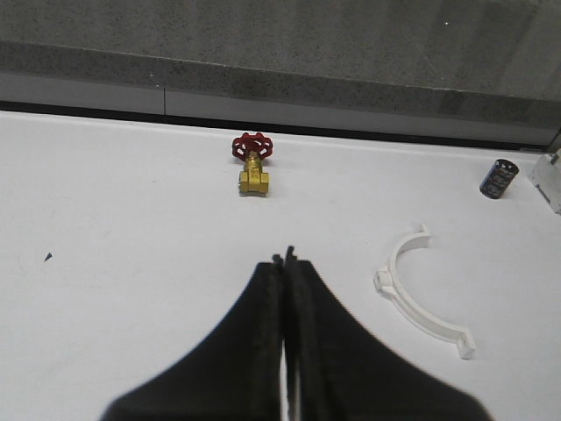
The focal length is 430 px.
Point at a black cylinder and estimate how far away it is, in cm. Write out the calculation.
Pixel: (503, 170)
Edge pixels: (487, 197), (510, 161)
Apparent size = √((510 − 487)² + (197 − 161)²) = 43 px
True size ≈ 5.4 cm
Distance from the camera = focal length × true size / apparent size = 430 × 5.4 / 43 = 54.0 cm
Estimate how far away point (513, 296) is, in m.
0.460
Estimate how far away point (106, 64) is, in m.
0.528
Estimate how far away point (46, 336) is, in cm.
35.3
